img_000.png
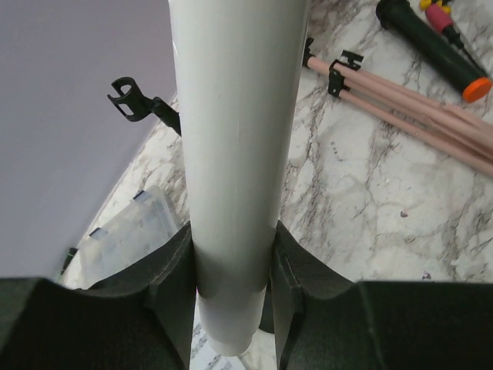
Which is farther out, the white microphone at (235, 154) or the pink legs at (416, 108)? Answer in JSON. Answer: {"value": "pink legs"}
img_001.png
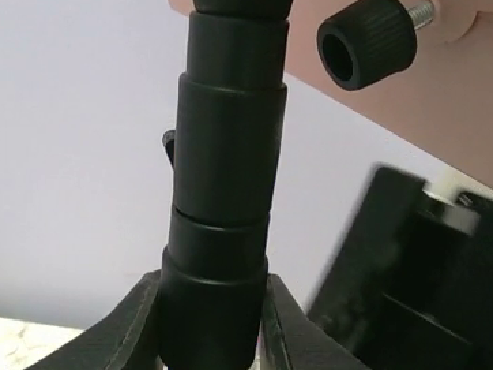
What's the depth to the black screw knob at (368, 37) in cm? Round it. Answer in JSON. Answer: {"value_cm": 12}
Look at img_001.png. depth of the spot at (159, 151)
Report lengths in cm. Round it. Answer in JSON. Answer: {"value_cm": 68}
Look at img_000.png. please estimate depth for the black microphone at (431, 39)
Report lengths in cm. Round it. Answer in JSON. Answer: {"value_cm": 44}
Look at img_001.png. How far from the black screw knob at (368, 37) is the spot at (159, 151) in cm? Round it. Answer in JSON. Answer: {"value_cm": 58}
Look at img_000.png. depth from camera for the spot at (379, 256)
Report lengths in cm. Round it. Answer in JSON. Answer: {"value_cm": 37}
